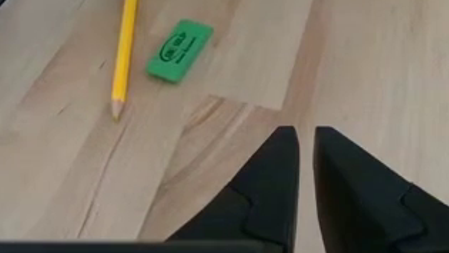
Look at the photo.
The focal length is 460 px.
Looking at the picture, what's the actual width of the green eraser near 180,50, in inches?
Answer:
Looks like 0.8 in.
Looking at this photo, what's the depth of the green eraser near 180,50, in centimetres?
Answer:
About 27.1 cm from the camera.
